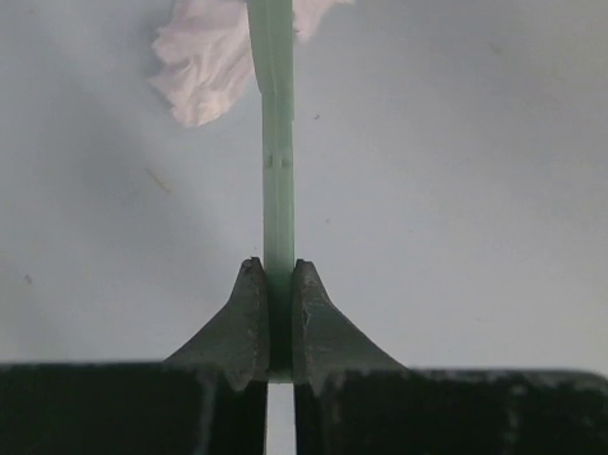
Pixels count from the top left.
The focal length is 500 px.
Of the pair the card at (x=278, y=147) and the surface at (x=442, y=223), the one farther out is the surface at (x=442, y=223).
distance from the surface at (x=599, y=355) to the surface at (x=442, y=223) is roughly 0.143 m
Looking at the paper scrap at (x=210, y=40) and the surface at (x=51, y=237), the camera sits closer to the paper scrap at (x=210, y=40).
The estimated distance from the paper scrap at (x=210, y=40) to the card at (x=278, y=147) is 0.218 m.
In camera coordinates, the surface at (x=599, y=355) has a depth of 0.348 m.
Looking through the camera, the surface at (x=574, y=32) is about 0.294 m away.
